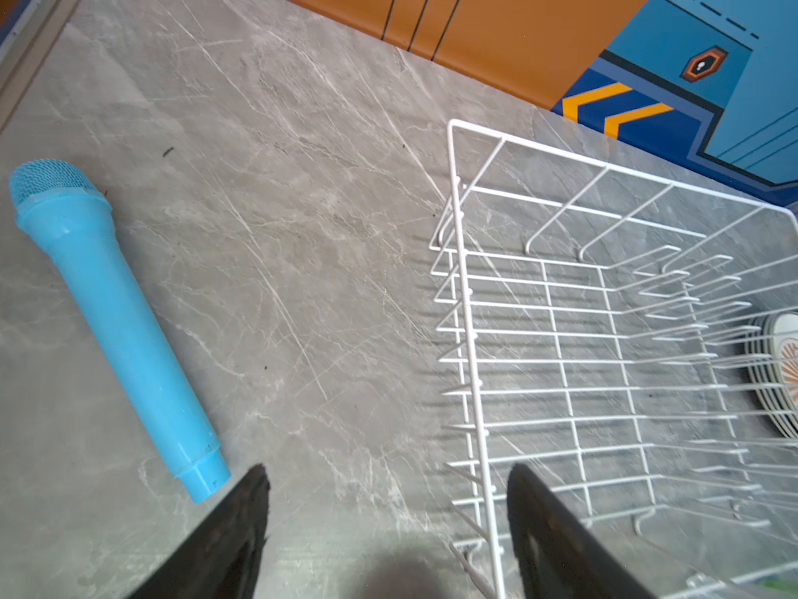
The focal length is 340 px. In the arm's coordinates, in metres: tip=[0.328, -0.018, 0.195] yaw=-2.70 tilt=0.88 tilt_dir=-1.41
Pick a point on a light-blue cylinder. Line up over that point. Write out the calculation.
Light-blue cylinder: pixel (64, 213)
Spot straight below the gripper: (310, 453)
Error right in the picture ~ -0.168 m
Error up in the picture ~ 0.135 m
Picture right, in the arm's axes = (cos(yaw), sin(yaw)) = (cos(-2.70), sin(-2.70)) = (-0.904, -0.427)
Picture up, in the arm's axes = (-sin(yaw), cos(yaw)) = (0.427, -0.904)
Move = error right * picture right + error up * picture up = -0.168 * (-0.904, -0.427) + 0.135 * (0.427, -0.904) = (0.210, -0.050) m
Goal = tip + move = (0.328, -0.018) + (0.210, -0.050) = (0.538, -0.068) m
Distance to move = sqrt(0.210**2 + (-0.050)**2) = 0.216 m
Already lined up (within 0.02 m)? 0.216 >= 0.02, so no
